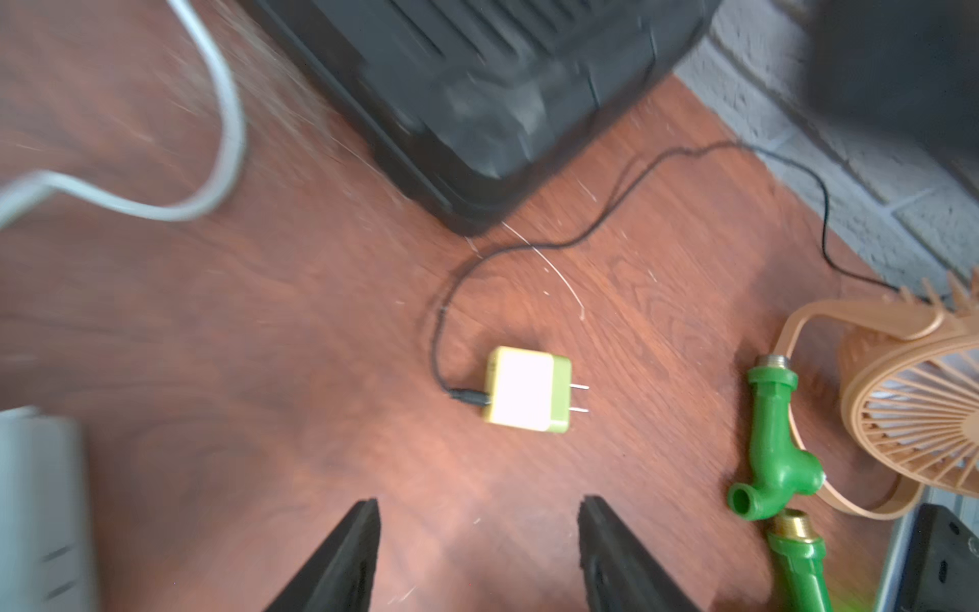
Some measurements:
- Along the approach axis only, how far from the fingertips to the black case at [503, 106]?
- 12.8 cm
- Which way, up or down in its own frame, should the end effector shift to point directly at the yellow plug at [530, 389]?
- down
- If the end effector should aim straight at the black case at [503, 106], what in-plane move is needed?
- right: 0.9 cm, up: 9.4 cm
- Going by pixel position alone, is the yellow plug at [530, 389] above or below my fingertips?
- above
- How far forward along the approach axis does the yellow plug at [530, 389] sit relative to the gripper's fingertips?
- 9.6 cm
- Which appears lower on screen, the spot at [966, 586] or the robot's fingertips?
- the spot at [966, 586]
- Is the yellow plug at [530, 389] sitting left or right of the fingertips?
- right
